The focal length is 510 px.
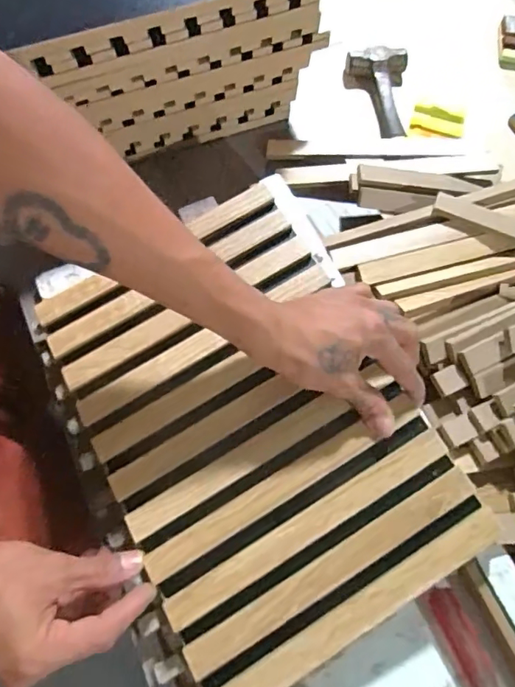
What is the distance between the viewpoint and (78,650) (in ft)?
1.138

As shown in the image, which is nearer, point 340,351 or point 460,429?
point 340,351

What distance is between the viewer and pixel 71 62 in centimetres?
39.6

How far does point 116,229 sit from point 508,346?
1.104ft

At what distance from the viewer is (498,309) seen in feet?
1.519

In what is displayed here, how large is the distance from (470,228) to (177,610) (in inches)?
16.05

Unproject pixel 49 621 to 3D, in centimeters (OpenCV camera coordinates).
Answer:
(-13.0, 17.1, 35.2)

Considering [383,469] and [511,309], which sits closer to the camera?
[383,469]

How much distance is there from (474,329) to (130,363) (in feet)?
0.987

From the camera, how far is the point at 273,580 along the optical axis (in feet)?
1.289

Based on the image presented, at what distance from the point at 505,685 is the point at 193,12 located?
1.894 feet

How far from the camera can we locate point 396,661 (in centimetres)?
41.6

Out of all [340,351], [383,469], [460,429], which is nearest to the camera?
[340,351]

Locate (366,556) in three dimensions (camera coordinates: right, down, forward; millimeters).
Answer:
(79, 150, 388)

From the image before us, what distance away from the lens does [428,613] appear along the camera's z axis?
0.421m

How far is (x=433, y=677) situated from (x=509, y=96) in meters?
0.620

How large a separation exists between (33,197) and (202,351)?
0.198m

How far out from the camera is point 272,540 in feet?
1.293

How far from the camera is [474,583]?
1.332 feet

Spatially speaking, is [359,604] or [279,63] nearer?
[359,604]

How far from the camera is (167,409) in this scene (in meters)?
0.426

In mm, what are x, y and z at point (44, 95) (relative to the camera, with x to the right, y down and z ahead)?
(-112, -131, 255)

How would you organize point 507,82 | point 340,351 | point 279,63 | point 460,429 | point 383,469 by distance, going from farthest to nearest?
point 507,82, point 279,63, point 460,429, point 383,469, point 340,351
